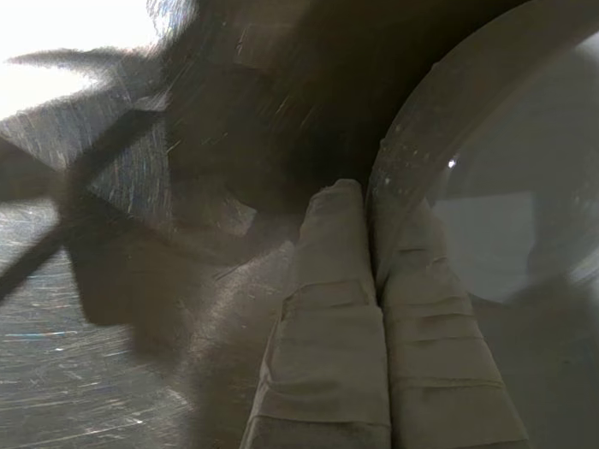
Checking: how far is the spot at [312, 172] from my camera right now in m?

0.146 m.

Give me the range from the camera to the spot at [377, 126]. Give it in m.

0.144 m.

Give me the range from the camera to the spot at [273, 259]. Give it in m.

0.156 m.

